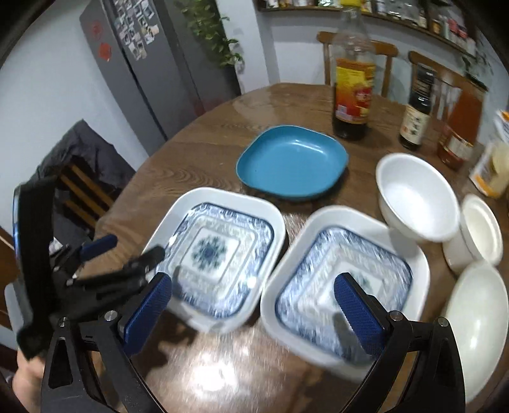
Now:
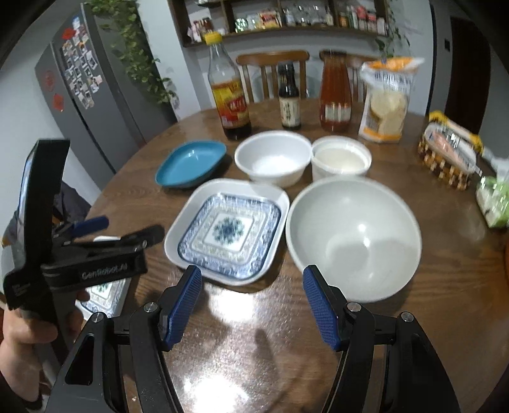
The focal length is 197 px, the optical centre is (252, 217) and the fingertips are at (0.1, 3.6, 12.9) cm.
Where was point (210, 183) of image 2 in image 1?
[333, 208]
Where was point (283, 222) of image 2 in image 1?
[418, 296]
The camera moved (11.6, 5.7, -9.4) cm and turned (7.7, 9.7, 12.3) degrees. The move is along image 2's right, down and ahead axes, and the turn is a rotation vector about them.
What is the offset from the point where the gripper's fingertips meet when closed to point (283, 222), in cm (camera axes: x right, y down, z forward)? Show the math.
In image 1: (418, 296)
Lens distortion: too large to triangulate
Depth by eye ≈ 23.8 cm
Right of the camera = (x - centre x) · depth / focal length = (283 - 252) · 23.8 / 197 = 3.7 cm
Down from the camera = (y - centre y) · depth / focal length = (222 - 217) · 23.8 / 197 = 0.6 cm
From the fingertips = (right, down, depth) - fingertips = (3.7, 0.6, 23.8) - (0.1, 3.6, 12.9) = (3.6, -3.0, 10.9) cm
Between the fingers? no
